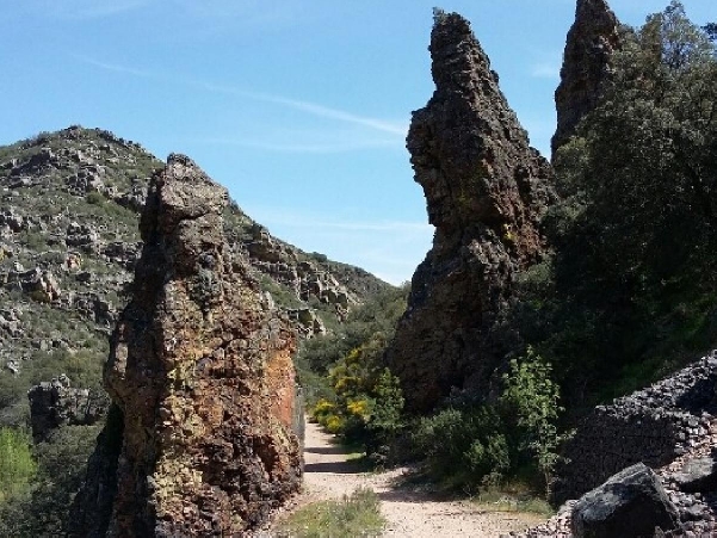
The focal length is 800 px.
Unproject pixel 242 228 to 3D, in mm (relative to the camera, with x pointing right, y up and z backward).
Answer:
(-10458, 3671, -73223)

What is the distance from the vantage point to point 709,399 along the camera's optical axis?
1189 cm

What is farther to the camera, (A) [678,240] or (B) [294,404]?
(A) [678,240]

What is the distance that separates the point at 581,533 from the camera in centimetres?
926

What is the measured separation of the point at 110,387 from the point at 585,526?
9464 millimetres

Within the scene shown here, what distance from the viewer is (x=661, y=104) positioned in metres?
21.2

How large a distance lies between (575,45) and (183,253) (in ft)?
96.3

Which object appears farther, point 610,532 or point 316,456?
point 316,456

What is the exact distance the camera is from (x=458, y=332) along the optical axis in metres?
26.1

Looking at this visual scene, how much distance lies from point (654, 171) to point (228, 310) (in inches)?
468

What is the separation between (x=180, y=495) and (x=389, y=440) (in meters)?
12.0

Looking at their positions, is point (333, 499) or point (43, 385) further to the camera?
point (43, 385)

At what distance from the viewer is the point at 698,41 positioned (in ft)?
75.4

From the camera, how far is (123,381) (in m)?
14.7

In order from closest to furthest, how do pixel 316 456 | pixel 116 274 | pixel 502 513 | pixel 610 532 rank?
pixel 610 532 → pixel 502 513 → pixel 316 456 → pixel 116 274

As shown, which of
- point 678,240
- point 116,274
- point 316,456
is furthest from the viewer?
point 116,274

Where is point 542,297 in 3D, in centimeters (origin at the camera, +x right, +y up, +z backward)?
(569, -89, -2471)

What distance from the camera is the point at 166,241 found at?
15473 mm

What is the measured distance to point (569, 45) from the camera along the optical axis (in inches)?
1537

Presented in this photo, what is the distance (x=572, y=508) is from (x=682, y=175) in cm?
1256

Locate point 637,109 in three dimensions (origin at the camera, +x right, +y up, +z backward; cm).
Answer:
(719, 412, -2048)

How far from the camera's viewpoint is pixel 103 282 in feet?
174

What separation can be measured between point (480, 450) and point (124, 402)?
25.7ft
